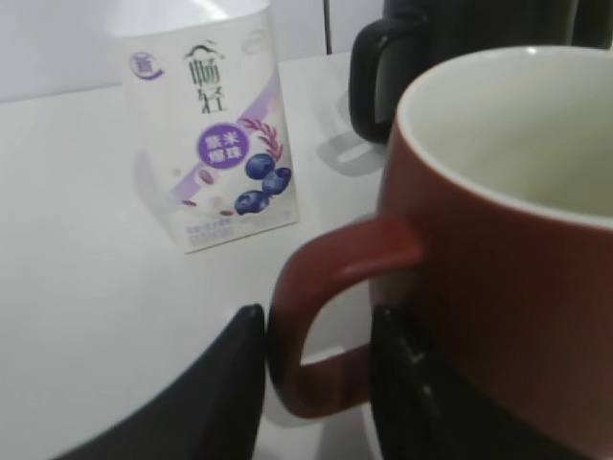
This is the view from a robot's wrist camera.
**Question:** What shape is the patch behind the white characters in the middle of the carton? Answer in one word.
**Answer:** Circle

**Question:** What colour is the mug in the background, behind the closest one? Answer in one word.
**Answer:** Black

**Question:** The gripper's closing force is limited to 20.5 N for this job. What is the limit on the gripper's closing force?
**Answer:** The gripper's closing force is limited to 20.5 N.

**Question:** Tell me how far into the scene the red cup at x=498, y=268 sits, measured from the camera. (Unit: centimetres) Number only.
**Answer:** 9.1

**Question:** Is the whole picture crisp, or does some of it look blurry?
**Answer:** Some of it looks blurry, especially the dark gripper tips at the bottom.

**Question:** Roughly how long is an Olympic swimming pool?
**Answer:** 50 metres

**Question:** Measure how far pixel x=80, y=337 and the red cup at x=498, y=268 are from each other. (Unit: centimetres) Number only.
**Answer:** 14.8

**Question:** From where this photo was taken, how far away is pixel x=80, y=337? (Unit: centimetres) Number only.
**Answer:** 17.2

